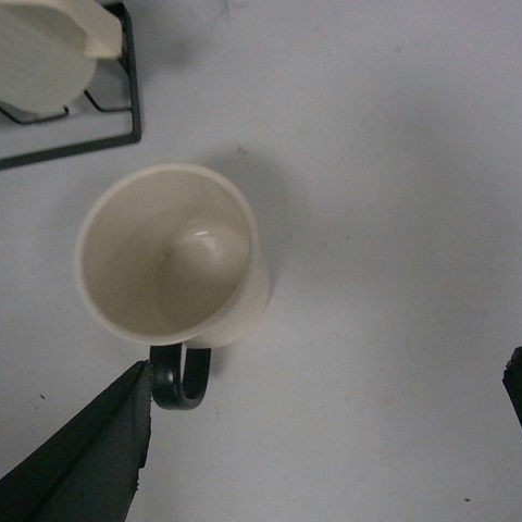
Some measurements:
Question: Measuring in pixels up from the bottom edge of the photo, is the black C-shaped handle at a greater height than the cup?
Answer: No

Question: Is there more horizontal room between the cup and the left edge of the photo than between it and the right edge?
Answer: No

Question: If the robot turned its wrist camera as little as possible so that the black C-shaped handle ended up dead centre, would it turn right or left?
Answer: Left

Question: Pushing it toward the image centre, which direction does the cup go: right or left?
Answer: Right

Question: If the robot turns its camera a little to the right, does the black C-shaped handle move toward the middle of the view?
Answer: No

